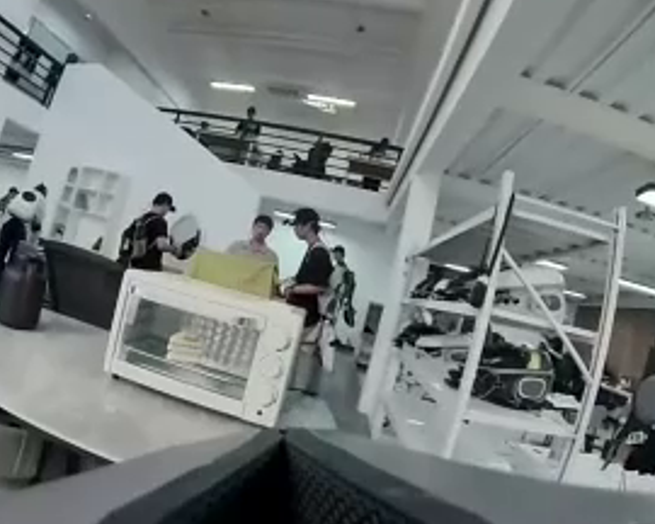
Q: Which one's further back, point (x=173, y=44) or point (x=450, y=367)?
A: Between point (x=450, y=367) and point (x=173, y=44), the one that lies farther from the camera is point (x=173, y=44).
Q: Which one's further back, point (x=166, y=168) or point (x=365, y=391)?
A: Between point (x=365, y=391) and point (x=166, y=168), the one that lies farther from the camera is point (x=166, y=168).
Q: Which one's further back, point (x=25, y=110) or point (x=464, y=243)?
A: Between point (x=464, y=243) and point (x=25, y=110), the one that lies farther from the camera is point (x=25, y=110).
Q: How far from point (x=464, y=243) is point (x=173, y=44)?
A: In the real scene, point (x=173, y=44) and point (x=464, y=243) are separated by 7.42 meters, point to point.
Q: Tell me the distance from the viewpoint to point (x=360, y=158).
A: The camera sees point (x=360, y=158) at a depth of 6.18 meters.
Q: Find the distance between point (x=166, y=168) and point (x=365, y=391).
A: Between point (x=166, y=168) and point (x=365, y=391), the distance is 3.67 meters.
